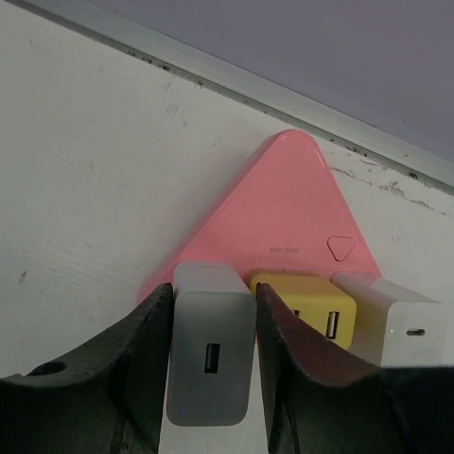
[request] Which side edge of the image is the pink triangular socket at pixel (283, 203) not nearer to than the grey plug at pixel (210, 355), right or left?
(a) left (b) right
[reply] a
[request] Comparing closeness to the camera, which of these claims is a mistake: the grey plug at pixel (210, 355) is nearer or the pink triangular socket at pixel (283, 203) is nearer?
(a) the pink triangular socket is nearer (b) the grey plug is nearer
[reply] a
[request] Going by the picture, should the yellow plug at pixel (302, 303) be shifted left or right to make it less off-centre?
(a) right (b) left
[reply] b
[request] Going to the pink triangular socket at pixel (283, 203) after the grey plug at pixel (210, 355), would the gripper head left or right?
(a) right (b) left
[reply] a
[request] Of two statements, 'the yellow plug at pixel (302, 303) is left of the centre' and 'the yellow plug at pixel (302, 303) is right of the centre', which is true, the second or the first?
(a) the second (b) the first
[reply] a
